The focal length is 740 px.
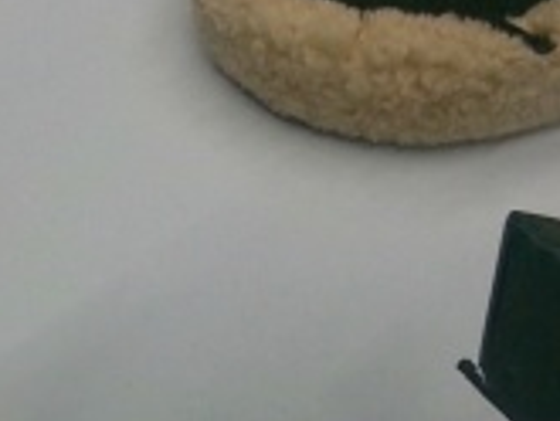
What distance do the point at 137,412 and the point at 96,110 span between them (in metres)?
0.099

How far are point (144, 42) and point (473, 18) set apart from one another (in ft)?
0.318

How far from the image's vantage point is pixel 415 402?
0.491ft

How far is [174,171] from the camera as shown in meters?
0.194

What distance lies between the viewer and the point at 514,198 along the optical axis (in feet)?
0.618

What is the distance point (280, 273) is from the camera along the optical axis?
17.1cm

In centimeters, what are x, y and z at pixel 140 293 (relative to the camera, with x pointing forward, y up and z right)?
(16.7, -1.9, -3.2)

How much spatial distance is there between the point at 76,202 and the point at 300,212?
5.7 centimetres

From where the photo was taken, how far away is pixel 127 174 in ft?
0.634

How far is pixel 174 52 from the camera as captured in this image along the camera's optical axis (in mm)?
230

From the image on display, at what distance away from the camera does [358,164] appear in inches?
7.73

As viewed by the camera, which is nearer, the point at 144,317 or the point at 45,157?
the point at 144,317

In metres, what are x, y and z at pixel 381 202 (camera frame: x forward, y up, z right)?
(0.187, 0.002, 0.024)

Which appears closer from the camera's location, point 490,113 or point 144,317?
point 144,317

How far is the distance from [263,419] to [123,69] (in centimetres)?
12.4

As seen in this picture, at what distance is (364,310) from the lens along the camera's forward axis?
0.540 feet

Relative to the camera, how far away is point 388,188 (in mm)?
191

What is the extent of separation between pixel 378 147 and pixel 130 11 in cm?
10.0

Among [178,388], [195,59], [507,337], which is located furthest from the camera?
[195,59]

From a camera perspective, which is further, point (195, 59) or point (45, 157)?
point (195, 59)

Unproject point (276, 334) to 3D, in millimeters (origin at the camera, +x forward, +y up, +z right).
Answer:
(160, -27, -1)

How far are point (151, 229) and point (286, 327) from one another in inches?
1.72

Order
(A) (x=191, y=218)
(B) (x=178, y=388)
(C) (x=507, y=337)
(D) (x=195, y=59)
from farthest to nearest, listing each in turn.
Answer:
1. (D) (x=195, y=59)
2. (A) (x=191, y=218)
3. (B) (x=178, y=388)
4. (C) (x=507, y=337)
